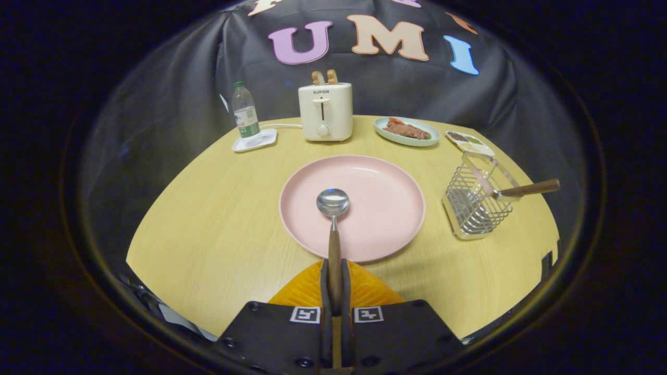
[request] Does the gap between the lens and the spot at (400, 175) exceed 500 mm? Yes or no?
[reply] No.
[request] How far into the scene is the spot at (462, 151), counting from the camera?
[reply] 397 mm.
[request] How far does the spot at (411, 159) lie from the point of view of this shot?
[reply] 363 mm.
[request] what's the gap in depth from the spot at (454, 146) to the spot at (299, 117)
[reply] 227 mm.
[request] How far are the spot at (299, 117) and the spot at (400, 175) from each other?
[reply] 573 mm.
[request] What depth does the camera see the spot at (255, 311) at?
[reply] 56 mm.
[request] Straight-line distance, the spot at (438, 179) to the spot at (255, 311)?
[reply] 360 mm.
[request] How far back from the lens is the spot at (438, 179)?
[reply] 301 mm.
